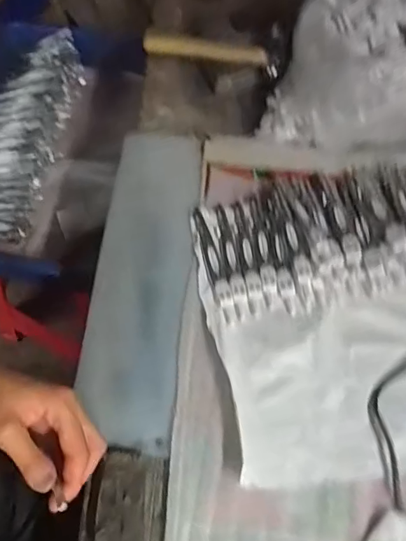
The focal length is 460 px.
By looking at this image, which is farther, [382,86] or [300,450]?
[382,86]

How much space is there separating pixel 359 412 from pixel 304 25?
379 mm

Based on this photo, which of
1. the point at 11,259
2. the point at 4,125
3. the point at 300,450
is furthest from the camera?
the point at 4,125

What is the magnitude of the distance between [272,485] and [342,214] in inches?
10.63

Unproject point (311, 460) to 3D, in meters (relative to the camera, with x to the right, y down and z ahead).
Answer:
(0.086, 0.160, 0.370)

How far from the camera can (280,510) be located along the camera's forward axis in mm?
343

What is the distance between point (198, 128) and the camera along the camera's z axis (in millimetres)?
559

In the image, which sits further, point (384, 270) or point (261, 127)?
point (261, 127)

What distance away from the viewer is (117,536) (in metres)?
0.307

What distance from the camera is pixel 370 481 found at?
0.367 meters

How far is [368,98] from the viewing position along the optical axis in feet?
1.640

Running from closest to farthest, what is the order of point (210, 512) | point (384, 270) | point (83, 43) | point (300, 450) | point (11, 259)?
1. point (210, 512)
2. point (300, 450)
3. point (384, 270)
4. point (11, 259)
5. point (83, 43)

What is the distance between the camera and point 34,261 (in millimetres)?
559

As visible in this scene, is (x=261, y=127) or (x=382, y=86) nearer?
(x=382, y=86)

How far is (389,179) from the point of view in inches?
20.76

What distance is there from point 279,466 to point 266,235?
8.68 inches

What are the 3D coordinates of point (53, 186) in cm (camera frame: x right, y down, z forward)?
(-22.6, -11.4, 67.5)

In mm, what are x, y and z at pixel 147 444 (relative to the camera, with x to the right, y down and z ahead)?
(-49, 150, 363)

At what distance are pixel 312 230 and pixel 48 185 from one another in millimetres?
399

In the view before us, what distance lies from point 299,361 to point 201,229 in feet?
0.529

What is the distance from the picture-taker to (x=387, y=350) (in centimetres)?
42.8

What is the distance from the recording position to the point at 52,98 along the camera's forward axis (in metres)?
0.694

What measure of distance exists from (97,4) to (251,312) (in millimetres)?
826
